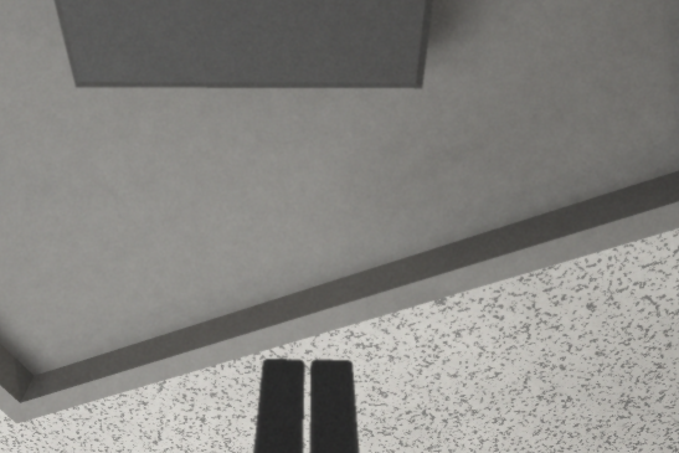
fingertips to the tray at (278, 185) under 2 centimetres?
no

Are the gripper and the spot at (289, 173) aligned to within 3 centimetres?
yes

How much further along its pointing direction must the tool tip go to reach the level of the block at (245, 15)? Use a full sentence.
In the pointing direction, the distance still to close between the jaws and the block at (245, 15) is 2.0 centimetres.

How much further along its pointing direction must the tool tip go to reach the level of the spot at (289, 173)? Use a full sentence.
The gripper's remaining advance to be level with the spot at (289, 173) is 3.6 centimetres.

